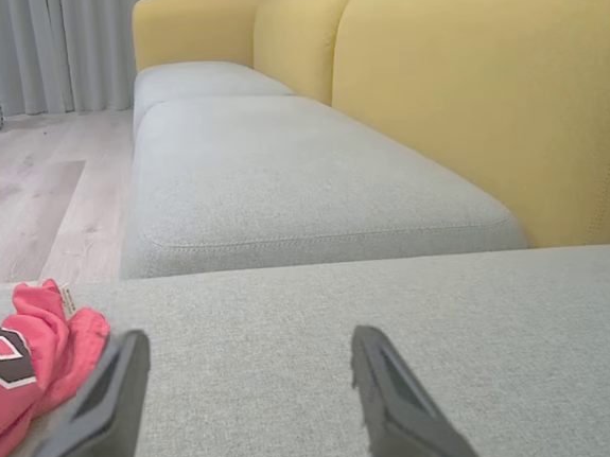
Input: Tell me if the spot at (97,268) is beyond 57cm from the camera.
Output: yes
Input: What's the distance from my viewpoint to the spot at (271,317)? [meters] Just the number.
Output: 0.398
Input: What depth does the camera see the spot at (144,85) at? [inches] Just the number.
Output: 85.5
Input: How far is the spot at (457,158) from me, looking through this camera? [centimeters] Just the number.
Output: 101.4
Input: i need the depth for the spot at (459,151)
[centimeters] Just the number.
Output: 100.1
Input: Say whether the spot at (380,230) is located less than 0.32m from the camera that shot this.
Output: no
